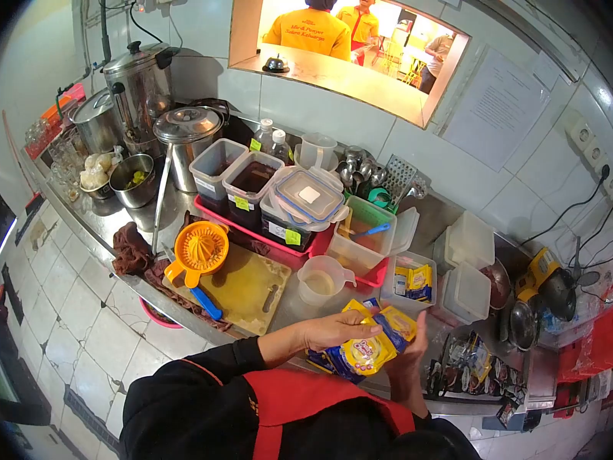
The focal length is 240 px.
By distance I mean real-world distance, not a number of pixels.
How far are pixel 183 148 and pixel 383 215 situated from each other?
59.3 centimetres

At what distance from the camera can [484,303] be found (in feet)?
1.63

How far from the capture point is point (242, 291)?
0.55 metres

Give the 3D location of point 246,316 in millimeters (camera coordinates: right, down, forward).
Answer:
(-141, 199, 509)

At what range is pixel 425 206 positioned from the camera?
2.855 ft

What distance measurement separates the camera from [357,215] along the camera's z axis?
616 mm

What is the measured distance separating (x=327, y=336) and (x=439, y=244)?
0.59m

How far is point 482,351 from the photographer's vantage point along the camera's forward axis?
494 mm

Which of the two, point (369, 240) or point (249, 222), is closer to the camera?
point (249, 222)

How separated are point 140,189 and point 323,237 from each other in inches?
22.88

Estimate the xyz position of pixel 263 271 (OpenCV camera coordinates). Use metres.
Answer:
(-0.108, 0.104, 0.584)

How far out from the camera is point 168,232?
589mm

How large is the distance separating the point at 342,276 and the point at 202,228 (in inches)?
14.43

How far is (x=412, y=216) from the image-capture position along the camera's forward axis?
601 millimetres

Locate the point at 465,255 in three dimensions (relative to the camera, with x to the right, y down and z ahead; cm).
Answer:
(47.4, 7.7, 59.0)

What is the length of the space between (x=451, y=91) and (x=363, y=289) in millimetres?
576

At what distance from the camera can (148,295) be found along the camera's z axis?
48.2 centimetres

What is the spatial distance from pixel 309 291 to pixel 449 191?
1.758 feet

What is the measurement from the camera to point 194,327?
471 mm
